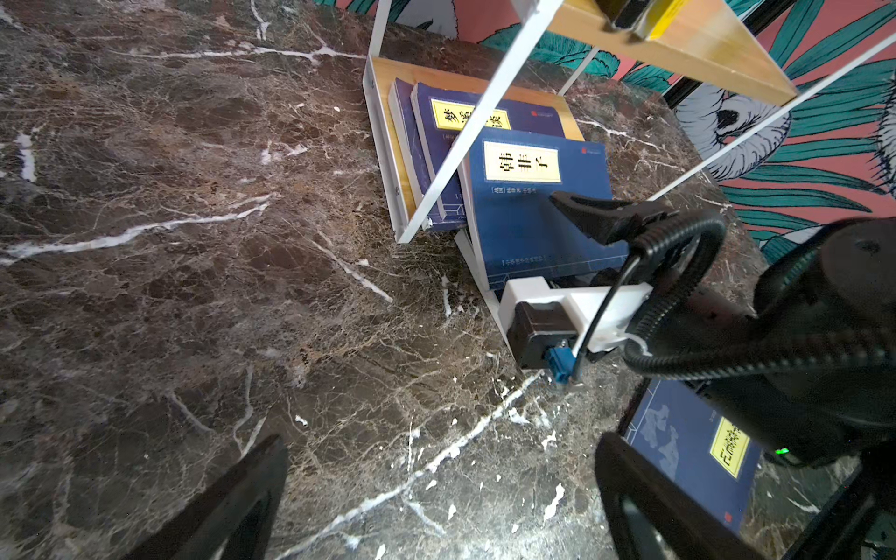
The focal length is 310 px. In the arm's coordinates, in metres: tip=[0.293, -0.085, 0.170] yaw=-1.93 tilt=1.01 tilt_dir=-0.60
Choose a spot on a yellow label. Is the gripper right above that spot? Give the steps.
Yellow label: at (527, 164)
Spot straight below the gripper: (356, 454)
Offset right in the picture ≈ 0.116 m
Offset up in the picture ≈ 0.217 m
Picture right, in the arm's axes = (cos(yaw), sin(yaw)) = (cos(-1.93), sin(-1.93)) = (-0.352, -0.936)
Picture up, in the arm's axes = (-sin(yaw), cos(yaw)) = (0.936, -0.352)
Move = offset right × picture right + offset up × picture up = 0.116 × (-0.352, -0.936) + 0.217 × (0.936, -0.352) = (0.162, -0.185) m
Goal = tip + move = (0.293, -0.085) + (0.162, -0.185) = (0.455, -0.270) m
Length of the move = √(0.162² + (-0.185)²) = 0.246 m
Lined up (within 0.02 m)? 0.246 ≥ 0.02, so no
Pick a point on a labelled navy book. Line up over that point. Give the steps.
Labelled navy book: at (443, 108)
Spot straight below the gripper: (356, 454)
Offset right in the picture ≈ 0.042 m
Offset up in the picture ≈ 0.276 m
Picture right, in the arm's axes = (cos(yaw), sin(yaw)) = (cos(-1.93), sin(-1.93)) = (-0.352, -0.936)
Picture up, in the arm's axes = (-sin(yaw), cos(yaw)) = (0.936, -0.352)
Move = offset right × picture right + offset up × picture up = 0.042 × (-0.352, -0.936) + 0.276 × (0.936, -0.352) = (0.244, -0.136) m
Goal = tip + move = (0.293, -0.085) + (0.244, -0.136) = (0.537, -0.221) m
Length of the move = √(0.244² + (-0.136)²) = 0.279 m
Already lined up (within 0.02 m)? 0.279 ≥ 0.02, so no
